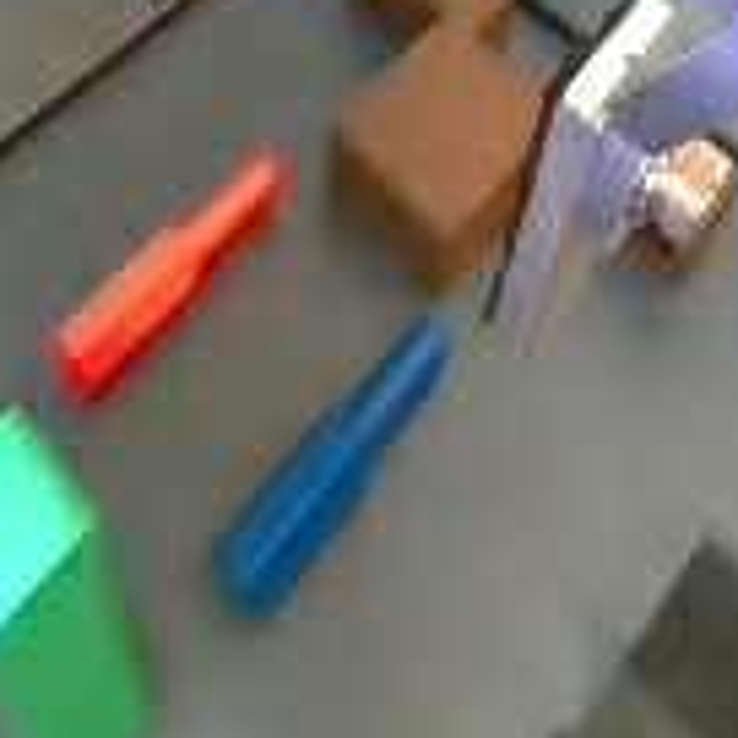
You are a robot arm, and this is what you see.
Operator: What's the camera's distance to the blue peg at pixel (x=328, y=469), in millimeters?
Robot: approx. 271 millimeters
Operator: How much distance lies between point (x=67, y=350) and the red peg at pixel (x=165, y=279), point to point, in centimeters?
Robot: approx. 4.0 centimeters
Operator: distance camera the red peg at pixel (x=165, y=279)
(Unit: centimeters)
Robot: approx. 30.0 centimeters
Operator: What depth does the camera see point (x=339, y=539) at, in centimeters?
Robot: approx. 28.4 centimeters
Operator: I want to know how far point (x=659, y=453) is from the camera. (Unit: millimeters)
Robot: approx. 309 millimeters
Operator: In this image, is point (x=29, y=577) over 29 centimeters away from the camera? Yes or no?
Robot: no
